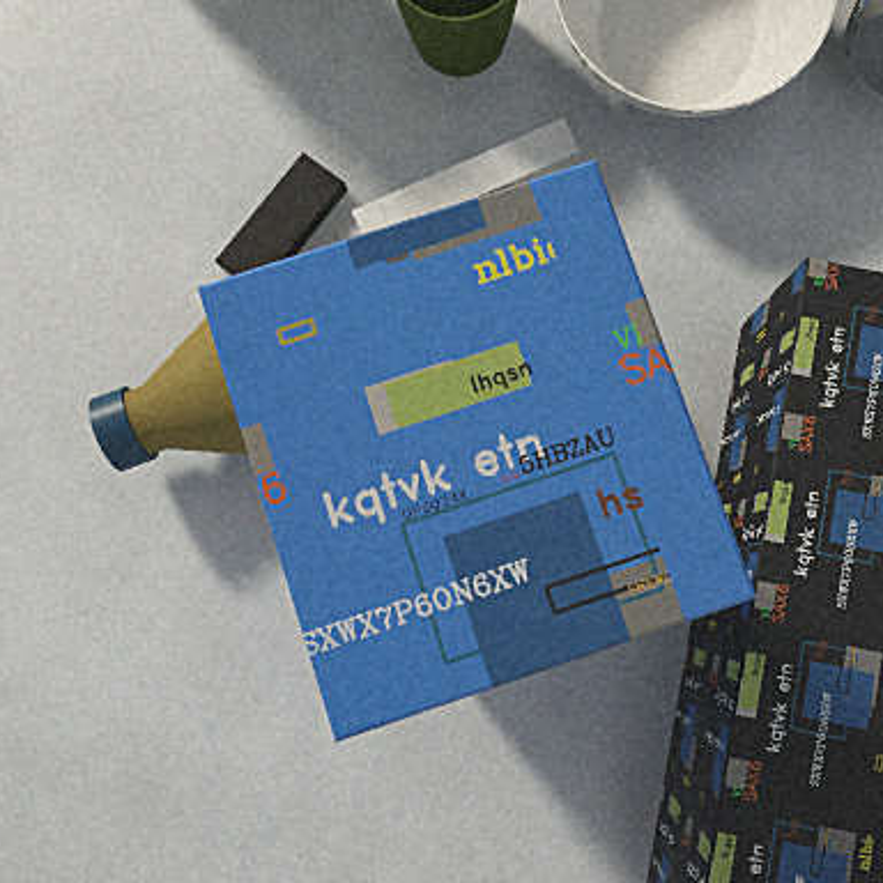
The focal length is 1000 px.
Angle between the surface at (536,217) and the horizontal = 0°
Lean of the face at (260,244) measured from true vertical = 90°
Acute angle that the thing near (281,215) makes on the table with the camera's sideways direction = 53°
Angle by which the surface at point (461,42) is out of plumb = 6°
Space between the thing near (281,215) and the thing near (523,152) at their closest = 1.1 cm
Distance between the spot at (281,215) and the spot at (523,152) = 10.4 cm
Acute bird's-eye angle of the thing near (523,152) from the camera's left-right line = 24°
